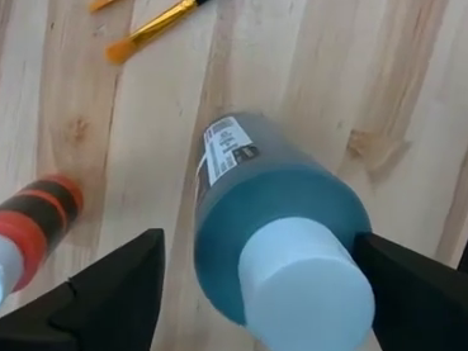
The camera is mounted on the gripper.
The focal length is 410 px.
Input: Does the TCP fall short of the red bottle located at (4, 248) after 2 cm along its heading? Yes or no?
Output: yes
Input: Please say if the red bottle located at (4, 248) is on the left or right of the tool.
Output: left
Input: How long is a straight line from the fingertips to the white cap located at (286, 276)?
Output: 3.1 cm
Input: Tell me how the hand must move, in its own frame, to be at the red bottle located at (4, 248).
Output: left 9.4 cm, down 2.4 cm, forward 4.0 cm
